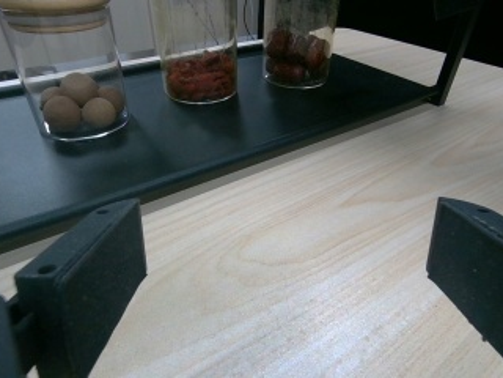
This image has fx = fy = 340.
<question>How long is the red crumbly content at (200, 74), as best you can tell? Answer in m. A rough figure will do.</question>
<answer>Probably 0.06 meters.</answer>
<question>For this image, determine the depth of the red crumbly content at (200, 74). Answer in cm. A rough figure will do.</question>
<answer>27 centimeters from the camera.</answer>
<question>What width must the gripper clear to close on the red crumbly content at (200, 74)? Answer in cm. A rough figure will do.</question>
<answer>4 centimeters or so.</answer>
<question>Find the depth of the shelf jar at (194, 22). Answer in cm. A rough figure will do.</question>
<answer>Depth: 25 centimeters.</answer>
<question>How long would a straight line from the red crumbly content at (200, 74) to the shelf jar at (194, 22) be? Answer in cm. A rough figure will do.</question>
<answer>Just about 4 centimeters.</answer>
